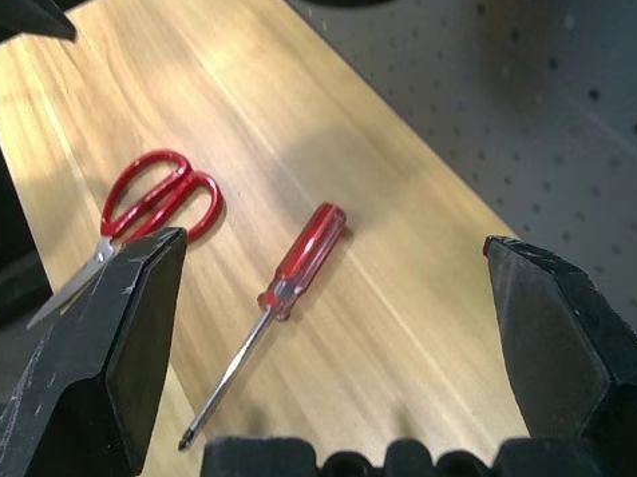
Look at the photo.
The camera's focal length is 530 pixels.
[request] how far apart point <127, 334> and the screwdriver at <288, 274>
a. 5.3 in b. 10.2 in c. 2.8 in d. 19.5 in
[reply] b.
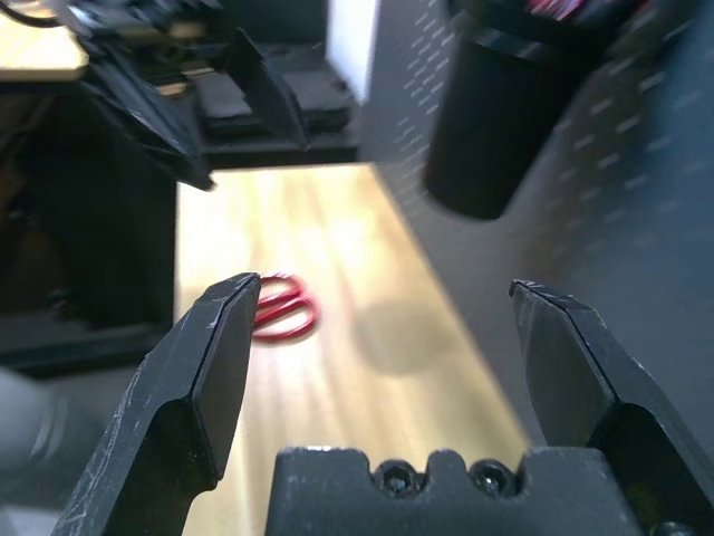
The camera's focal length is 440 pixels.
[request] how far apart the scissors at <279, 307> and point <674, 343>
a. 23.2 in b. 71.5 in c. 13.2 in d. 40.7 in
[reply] c.
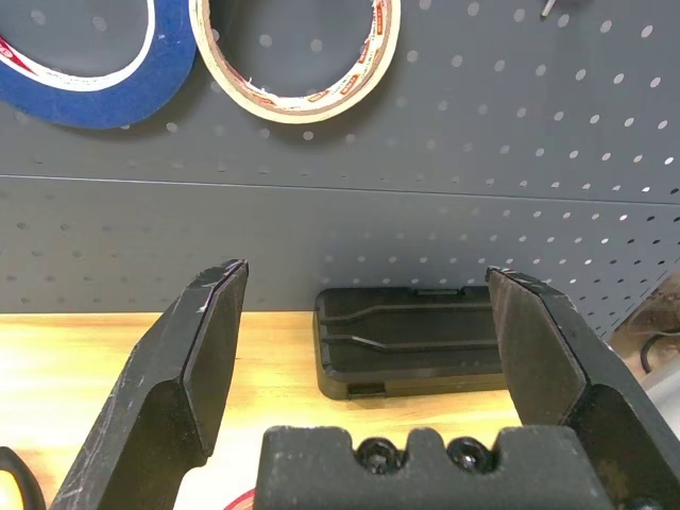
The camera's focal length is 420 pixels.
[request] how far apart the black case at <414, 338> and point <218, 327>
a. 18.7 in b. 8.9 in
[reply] b.
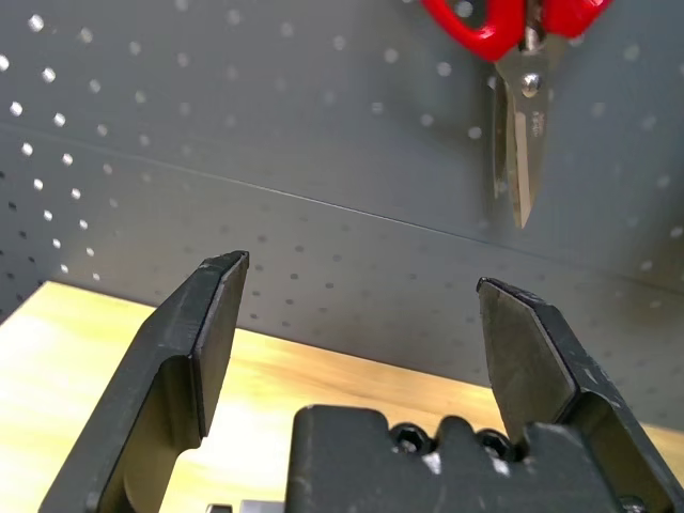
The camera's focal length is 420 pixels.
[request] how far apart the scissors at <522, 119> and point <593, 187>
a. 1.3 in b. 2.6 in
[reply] b.
